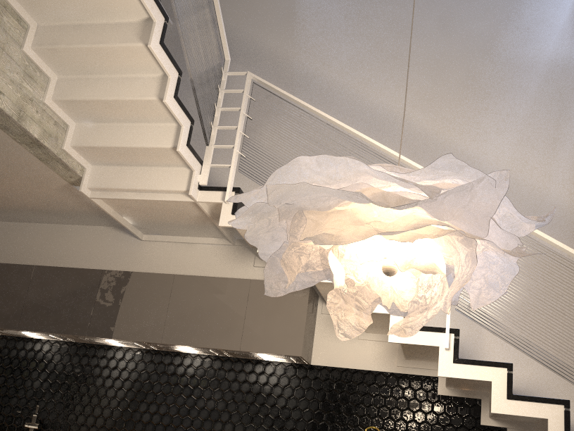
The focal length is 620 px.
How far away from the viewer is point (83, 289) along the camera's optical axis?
15.8 feet

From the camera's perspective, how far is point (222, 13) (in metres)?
6.04

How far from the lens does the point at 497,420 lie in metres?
4.10

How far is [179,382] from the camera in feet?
15.4

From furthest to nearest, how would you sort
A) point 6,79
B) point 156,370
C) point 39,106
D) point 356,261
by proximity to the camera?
point 156,370 → point 39,106 → point 6,79 → point 356,261

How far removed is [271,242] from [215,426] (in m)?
2.72

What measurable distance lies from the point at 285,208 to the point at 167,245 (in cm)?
341

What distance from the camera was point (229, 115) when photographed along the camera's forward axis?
5.57 m

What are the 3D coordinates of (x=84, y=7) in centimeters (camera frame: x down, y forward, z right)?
(-119, 367, -117)

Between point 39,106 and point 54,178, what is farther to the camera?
point 54,178

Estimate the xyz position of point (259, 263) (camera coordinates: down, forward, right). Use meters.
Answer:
(0.38, 4.93, -0.22)

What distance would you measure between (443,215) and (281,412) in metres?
3.10

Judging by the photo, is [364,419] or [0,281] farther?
[0,281]

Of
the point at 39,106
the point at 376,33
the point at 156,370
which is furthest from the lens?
the point at 376,33

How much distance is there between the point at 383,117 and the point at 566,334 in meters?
2.48

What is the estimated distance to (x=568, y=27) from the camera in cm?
516

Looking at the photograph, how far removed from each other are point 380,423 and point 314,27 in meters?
3.49

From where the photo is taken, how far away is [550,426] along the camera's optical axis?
3244 millimetres

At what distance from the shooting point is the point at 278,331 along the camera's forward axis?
4.33 metres

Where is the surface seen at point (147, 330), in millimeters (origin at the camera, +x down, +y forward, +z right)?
(845, 4560, -1025)

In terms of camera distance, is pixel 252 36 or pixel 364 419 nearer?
pixel 364 419

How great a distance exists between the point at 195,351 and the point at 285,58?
107 inches

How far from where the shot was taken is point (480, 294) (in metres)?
2.20
